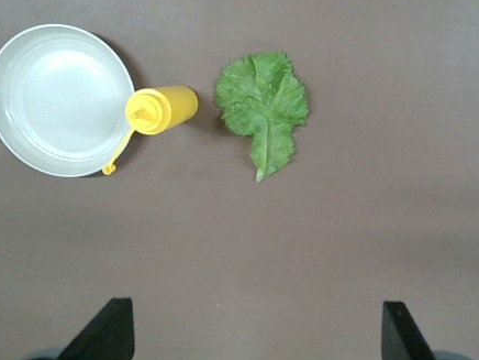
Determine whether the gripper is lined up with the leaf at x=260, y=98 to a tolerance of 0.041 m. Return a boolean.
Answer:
false
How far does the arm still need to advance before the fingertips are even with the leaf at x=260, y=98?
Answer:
Roughly 0.402 m ahead of the tips.
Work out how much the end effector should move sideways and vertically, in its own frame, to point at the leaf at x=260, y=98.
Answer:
It's 0.023 m to the left and 0.088 m up in the gripper's frame.
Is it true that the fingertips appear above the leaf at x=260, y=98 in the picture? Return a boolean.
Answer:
False.
